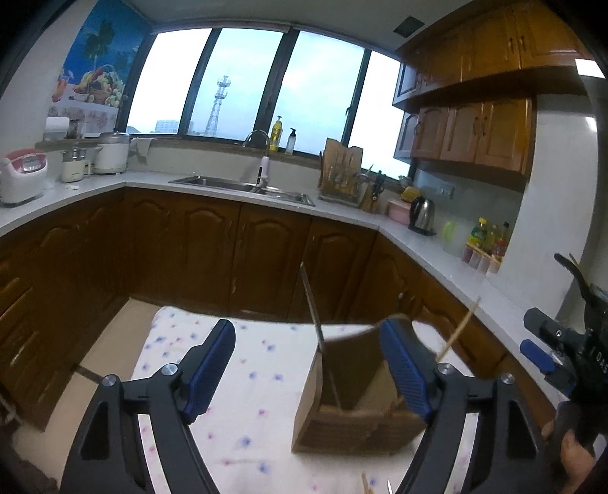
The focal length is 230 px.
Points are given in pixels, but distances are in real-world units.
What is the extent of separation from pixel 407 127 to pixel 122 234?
2040mm

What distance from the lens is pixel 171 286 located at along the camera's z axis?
45.73 inches

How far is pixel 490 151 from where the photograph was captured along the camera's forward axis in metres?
0.71

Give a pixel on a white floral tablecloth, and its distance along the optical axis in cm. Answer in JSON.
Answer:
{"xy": [243, 379], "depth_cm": 25.8}

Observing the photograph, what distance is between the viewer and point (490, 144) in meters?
0.71

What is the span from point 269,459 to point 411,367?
0.20 meters

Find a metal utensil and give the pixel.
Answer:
(313, 312)

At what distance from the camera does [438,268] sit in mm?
721

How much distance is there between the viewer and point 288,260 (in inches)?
46.55

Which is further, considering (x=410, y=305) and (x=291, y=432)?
(x=410, y=305)

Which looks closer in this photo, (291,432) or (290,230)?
(291,432)

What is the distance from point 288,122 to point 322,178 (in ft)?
1.94

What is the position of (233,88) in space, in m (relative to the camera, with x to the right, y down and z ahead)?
(-0.574, -1.338, 1.399)

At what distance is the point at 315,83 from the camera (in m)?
1.46

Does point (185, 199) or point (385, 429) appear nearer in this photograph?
point (385, 429)

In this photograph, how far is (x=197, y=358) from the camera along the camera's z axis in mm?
75

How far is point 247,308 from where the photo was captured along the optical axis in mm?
1260

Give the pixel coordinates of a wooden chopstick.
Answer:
(457, 331)

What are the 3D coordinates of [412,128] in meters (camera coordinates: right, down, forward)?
(0.768, -0.958, 1.389)

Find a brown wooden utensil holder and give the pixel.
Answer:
(357,410)

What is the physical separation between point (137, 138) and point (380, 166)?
1.94 meters
